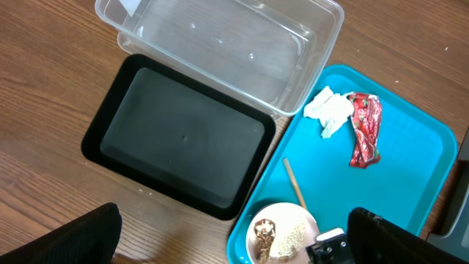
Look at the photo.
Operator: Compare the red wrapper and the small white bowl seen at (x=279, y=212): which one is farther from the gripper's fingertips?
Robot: the red wrapper
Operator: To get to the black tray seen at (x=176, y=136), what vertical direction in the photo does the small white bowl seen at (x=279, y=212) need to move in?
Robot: up
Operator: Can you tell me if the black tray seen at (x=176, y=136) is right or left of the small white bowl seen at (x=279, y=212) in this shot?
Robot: left
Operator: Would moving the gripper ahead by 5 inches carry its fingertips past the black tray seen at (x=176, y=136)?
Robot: no
